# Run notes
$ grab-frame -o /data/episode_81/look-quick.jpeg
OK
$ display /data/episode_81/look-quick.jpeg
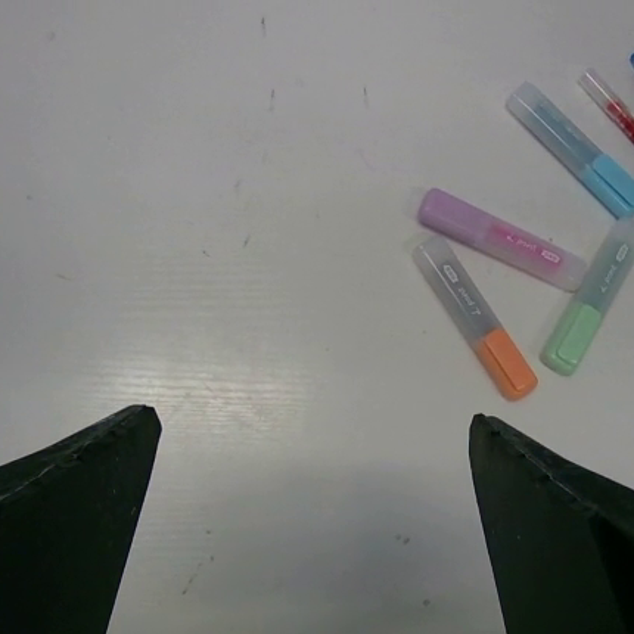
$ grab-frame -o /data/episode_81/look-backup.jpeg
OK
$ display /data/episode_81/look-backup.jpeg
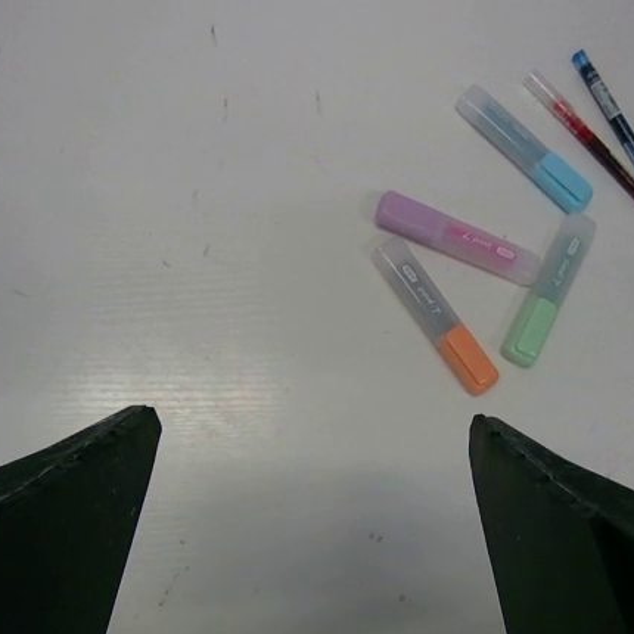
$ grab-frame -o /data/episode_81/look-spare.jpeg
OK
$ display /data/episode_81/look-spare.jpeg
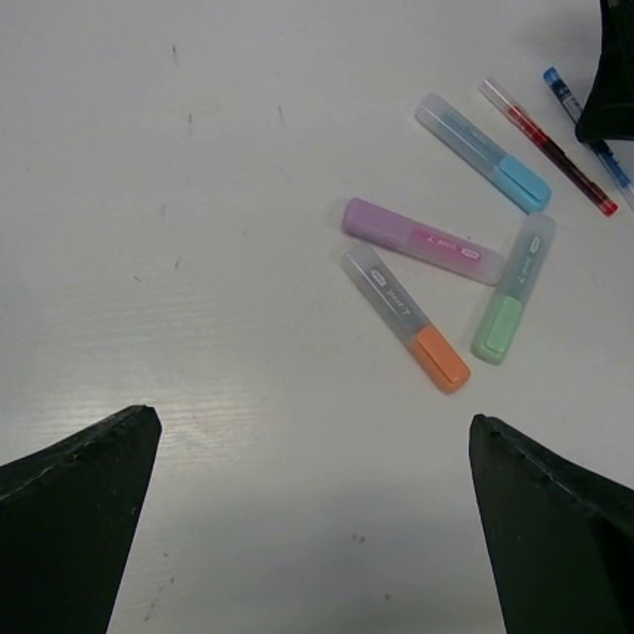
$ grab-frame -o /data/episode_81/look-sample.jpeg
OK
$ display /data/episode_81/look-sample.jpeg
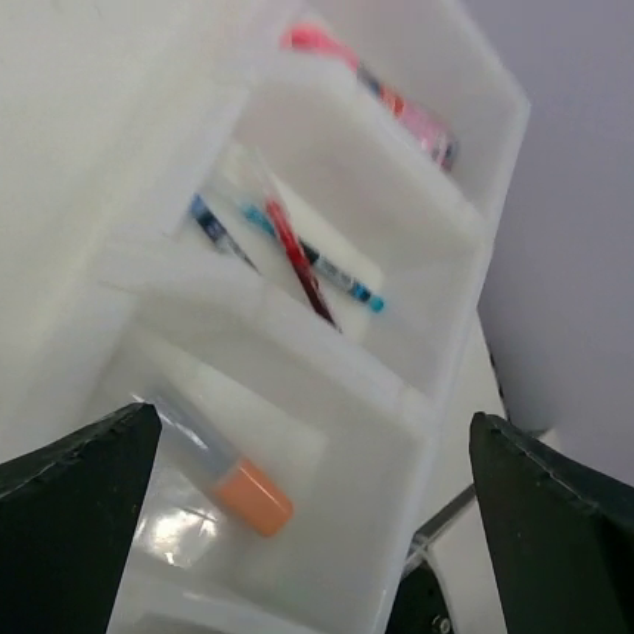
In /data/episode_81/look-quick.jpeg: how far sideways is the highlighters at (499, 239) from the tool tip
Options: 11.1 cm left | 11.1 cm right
11.1 cm right

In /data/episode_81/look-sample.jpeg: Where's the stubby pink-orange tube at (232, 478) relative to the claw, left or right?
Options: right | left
left

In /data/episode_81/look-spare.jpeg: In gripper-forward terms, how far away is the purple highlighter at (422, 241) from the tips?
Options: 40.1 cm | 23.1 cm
23.1 cm

